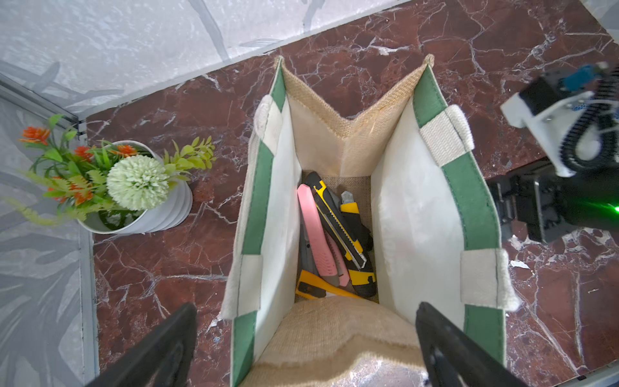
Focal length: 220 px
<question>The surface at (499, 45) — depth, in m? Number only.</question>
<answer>0.456</answer>
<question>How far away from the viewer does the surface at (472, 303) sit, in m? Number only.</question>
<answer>0.160</answer>
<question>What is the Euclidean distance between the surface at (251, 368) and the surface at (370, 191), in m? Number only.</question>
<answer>0.312</answer>
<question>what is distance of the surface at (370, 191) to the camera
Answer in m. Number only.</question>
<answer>0.398</answer>
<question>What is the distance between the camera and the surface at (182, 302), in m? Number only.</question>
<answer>0.372</answer>
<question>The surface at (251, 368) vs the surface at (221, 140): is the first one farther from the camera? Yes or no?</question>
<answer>no</answer>
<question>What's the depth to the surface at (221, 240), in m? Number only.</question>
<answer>0.394</answer>
